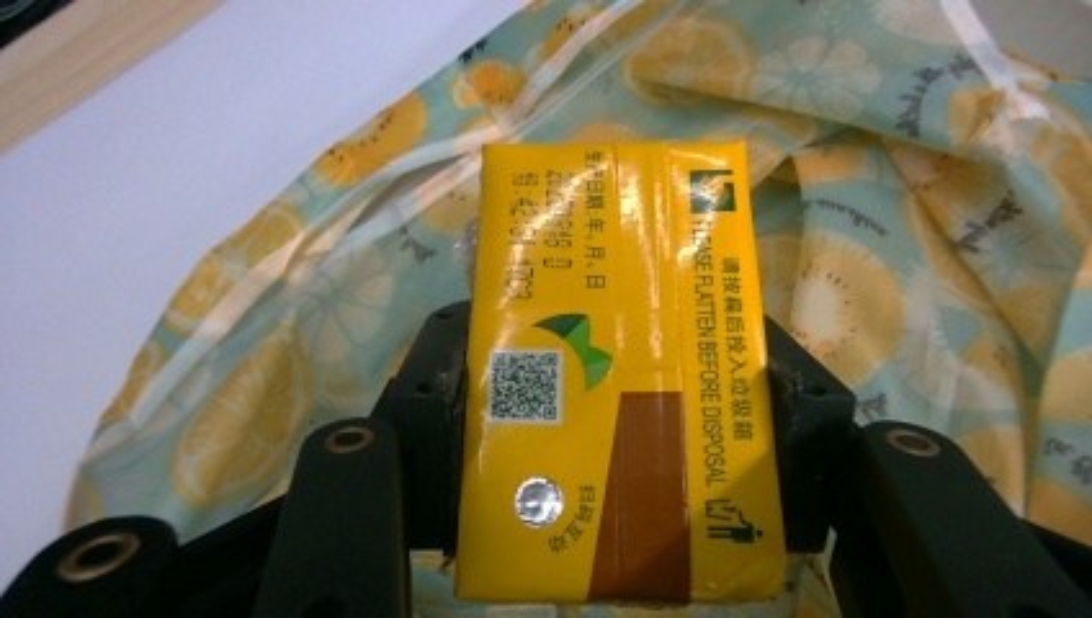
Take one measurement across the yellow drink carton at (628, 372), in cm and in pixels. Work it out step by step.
Actual size ≈ 4.2 cm
Opposite edges: (470, 372), (766, 372)
Apparent size = 766 - 470 = 296 px
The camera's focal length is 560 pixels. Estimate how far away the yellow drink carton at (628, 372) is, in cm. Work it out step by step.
Distance from the camera = focal length × actual size / apparent size = 560 × 4.2 / 296 = 7.9 cm
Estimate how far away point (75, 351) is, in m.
0.208
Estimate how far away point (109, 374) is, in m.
0.204
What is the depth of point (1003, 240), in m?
0.156
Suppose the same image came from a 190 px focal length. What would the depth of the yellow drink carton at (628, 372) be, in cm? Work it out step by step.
Distance from the camera = focal length × actual size / apparent size = 190 × 4.2 / 296 = 2.7 cm
